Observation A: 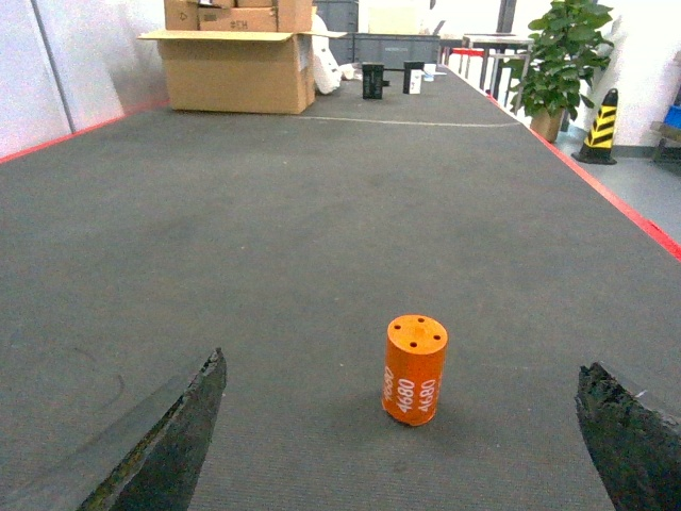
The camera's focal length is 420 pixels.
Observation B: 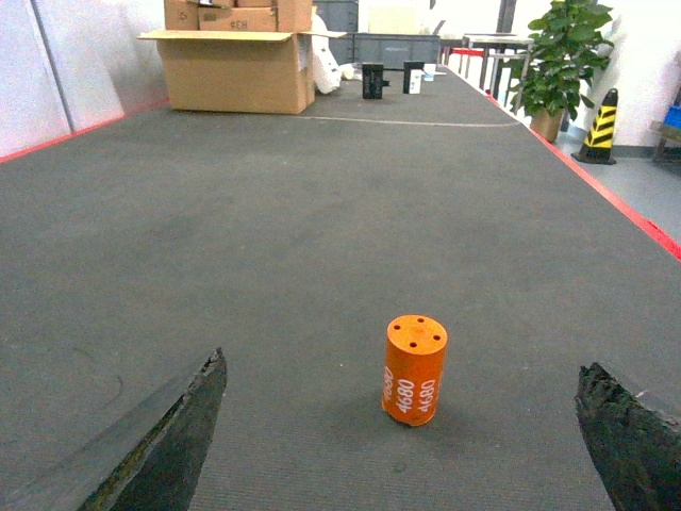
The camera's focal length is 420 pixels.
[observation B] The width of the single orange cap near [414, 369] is 4.3 centimetres.
